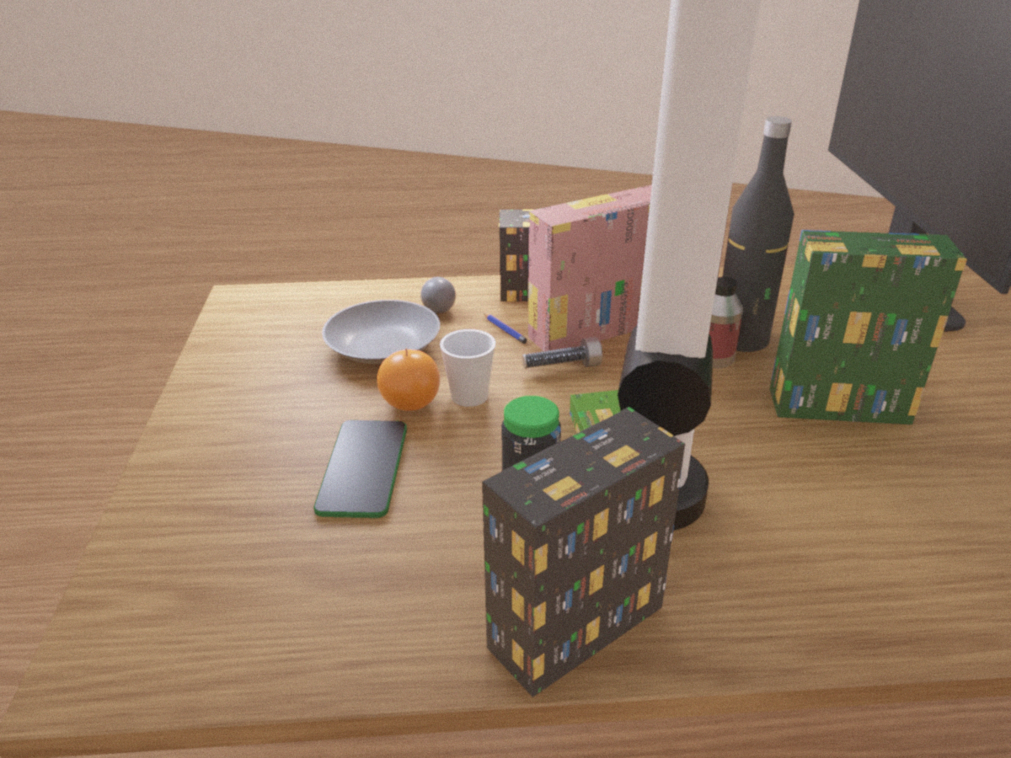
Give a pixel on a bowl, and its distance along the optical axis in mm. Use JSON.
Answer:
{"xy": [380, 329], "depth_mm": 1177}

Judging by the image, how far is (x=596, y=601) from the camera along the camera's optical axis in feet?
2.231

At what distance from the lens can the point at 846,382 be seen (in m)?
0.967

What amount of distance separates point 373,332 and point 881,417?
0.665 metres

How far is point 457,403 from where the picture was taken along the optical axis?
40.53 inches

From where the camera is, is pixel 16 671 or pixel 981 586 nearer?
pixel 981 586

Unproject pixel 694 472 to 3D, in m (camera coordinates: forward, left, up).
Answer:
(0.866, -0.196, -0.097)

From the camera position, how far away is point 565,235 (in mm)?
1036

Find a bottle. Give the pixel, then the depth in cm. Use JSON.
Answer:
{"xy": [724, 322], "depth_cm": 105.7}

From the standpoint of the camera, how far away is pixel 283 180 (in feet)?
11.473

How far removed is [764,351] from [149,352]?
1834 millimetres

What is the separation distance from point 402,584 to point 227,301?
651 mm

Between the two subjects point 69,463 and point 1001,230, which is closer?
point 1001,230

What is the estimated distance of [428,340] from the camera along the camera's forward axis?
112.4cm

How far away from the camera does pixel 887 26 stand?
1.186 metres

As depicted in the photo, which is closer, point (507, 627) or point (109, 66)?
point (507, 627)

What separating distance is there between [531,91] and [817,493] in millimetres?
2930

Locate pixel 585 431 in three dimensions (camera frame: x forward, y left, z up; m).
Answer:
(0.669, -0.064, -0.042)

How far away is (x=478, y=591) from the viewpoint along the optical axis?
78.0 cm
